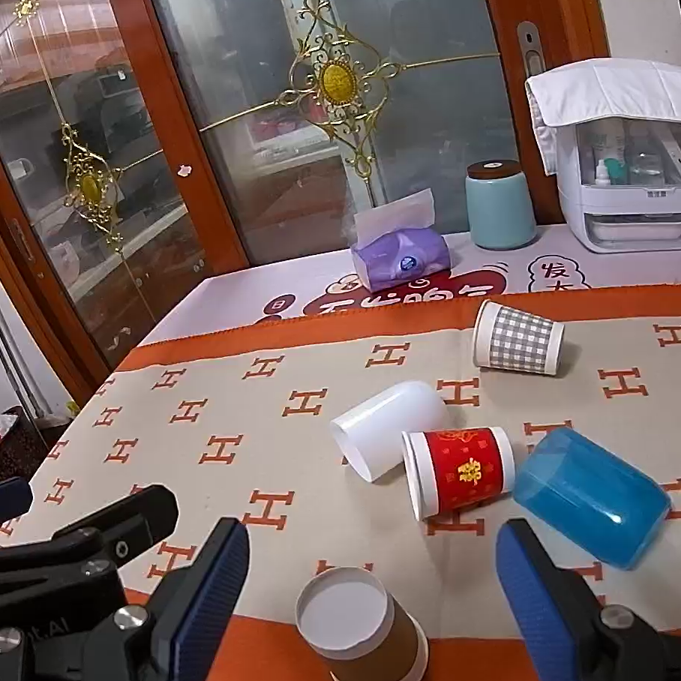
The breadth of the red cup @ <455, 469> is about 0.06 m.
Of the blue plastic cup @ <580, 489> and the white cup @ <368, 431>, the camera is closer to the blue plastic cup.
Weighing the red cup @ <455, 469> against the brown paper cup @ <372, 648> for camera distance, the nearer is the brown paper cup.
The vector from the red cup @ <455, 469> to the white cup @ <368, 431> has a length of 0.09 m.
